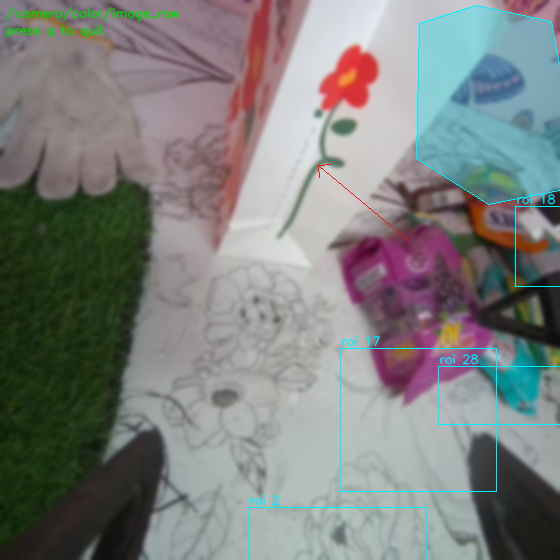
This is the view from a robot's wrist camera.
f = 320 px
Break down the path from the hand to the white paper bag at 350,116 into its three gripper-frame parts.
right 2.7 centimetres, up 7.8 centimetres and forward 17.4 centimetres
